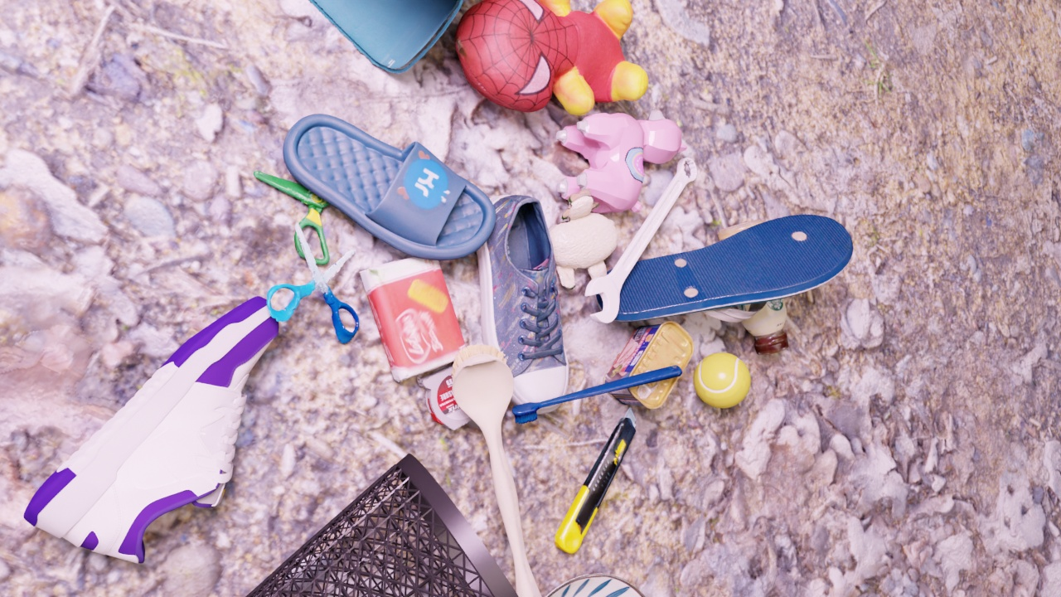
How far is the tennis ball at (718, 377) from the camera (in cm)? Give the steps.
Opposite edges: (693, 380), (751, 380)
Physical span across the view ≈ 6.8 cm
Apparent span = 751 - 693 = 58 px
Focal length ≈ 760 px
Depth = focal length × physical span / apparent span = 760 × 6.8 / 58 = 89.1 cm
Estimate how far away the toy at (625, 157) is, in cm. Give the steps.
Opposite edges: (556, 138), (682, 138)
Physical span across the view ≈ 14.2 cm
Apparent span = 682 - 556 = 126 px
Depth = focal length × physical span / apparent span = 760 × 14.2 / 126 = 85.7 cm
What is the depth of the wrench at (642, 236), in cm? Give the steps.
Opposite edges: (685, 157), (592, 318)
Physical span across the view ≈ 21.1 cm
Apparent span = √((685 - 592)² + (318 - 157)²) = 186 px
Depth = focal length × physical span / apparent span = 760 × 21.1 / 186 = 86.2 cm
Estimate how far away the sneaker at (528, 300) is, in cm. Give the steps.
Opposite edges: (506, 196), (531, 402)
Physical span across the view ≈ 21.3 cm
Apparent span = √((531 - 506)² + (402 - 196)²) = 208 px
Depth = focal length × physical span / apparent span = 760 × 21.3 / 208 = 77.8 cm
